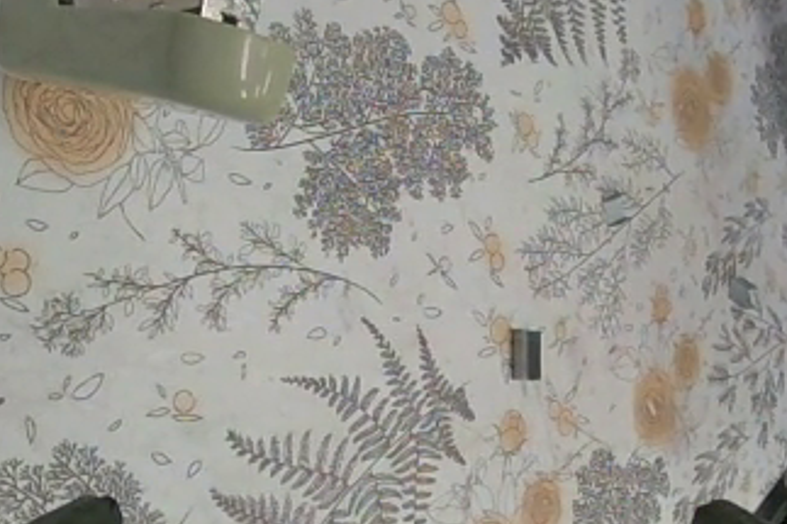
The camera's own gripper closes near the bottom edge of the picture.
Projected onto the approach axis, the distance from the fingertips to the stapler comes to 8.2 centimeters.
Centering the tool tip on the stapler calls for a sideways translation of 4.1 centimeters to the left.
